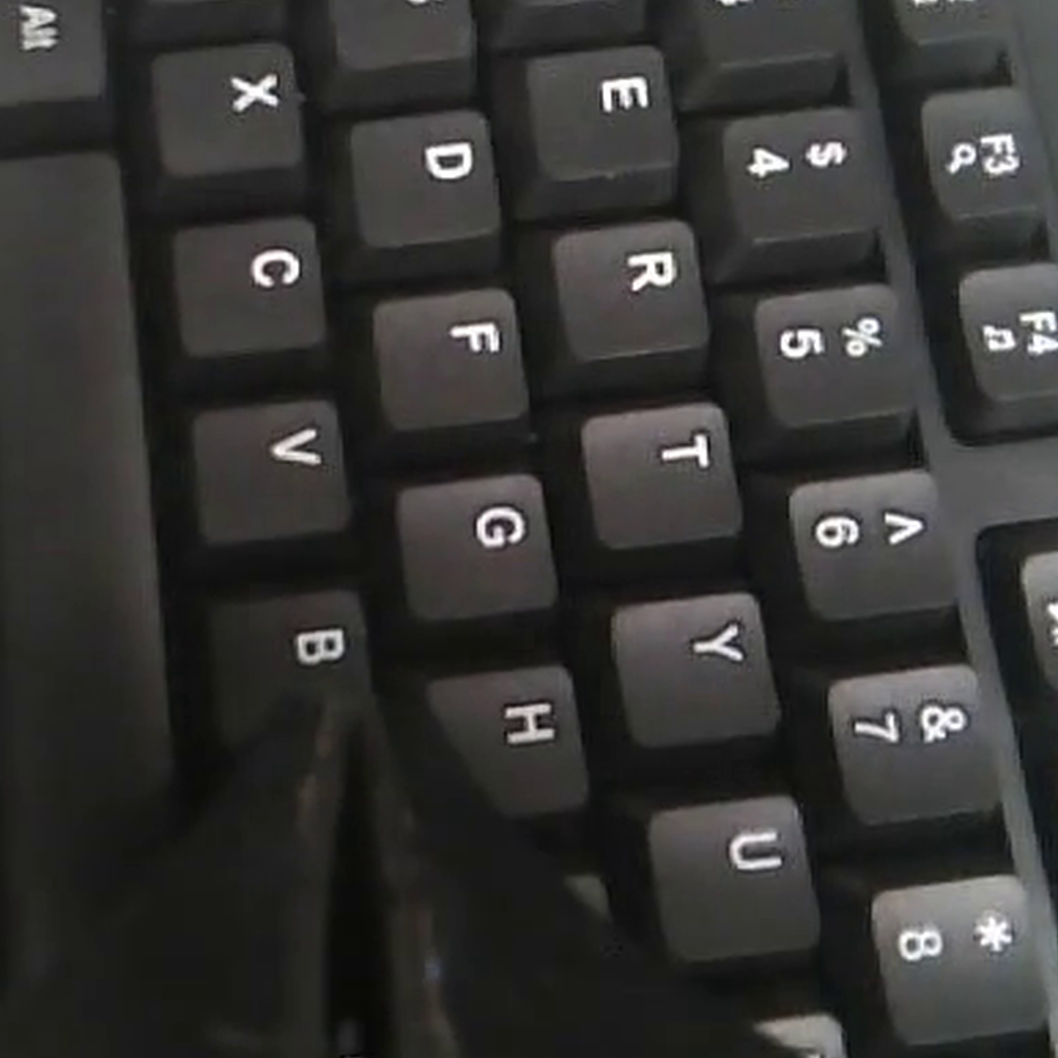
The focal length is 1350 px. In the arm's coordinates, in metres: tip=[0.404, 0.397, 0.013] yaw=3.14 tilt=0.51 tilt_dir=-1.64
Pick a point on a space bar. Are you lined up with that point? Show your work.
Space bar: at (67, 582)
Going straight down, the gripper lands at: (351, 858)
Offset right in the picture ~ -0.027 m
Offset up in the picture ~ 0.025 m
Picture right, in the arm's axes = (cos(yaw), sin(yaw)) = (cos(3.14), sin(3.14)) = (-1.000, 0.002)
Picture up, in the arm's axes = (-sin(yaw), cos(yaw)) = (-0.002, -1.000)
Move = offset right * picture right + offset up * picture up = -0.027 * (-1.000, 0.002) + 0.025 * (-0.002, -1.000) = (0.027, -0.025) m
Target = tip + move = (0.404, 0.397) + (0.027, -0.025) = (0.431, 0.372) m
Distance to move = sqrt(0.027**2 + (-0.025)**2) = 0.037 m
Lined up (within 0.02 m)? 0.037 >= 0.02, so no
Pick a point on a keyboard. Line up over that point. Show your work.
Keyboard: at (590, 319)
Going straight down, the gripper lands at: (351, 858)
Offset right in the picture ~ 0.023 m
Offset up in the picture ~ 0.052 m
Picture right, in the arm's axes = (cos(yaw), sin(yaw)) = (cos(3.14), sin(3.14)) = (-1.000, 0.002)
Picture up, in the arm's axes = (-sin(yaw), cos(yaw)) = (-0.002, -1.000)
Move = offset right * picture right + offset up * picture up = 0.023 * (-1.000, 0.002) + 0.052 * (-0.002, -1.000) = (-0.023, -0.052) m
Target = tip + move = (0.404, 0.397) + (-0.023, -0.052) = (0.381, 0.345) m
Distance to move = sqrt((-0.023)**2 + (-0.052)**2) = 0.057 m
Lined up before the move (within 0.02 m)? 0.057 >= 0.02, so no
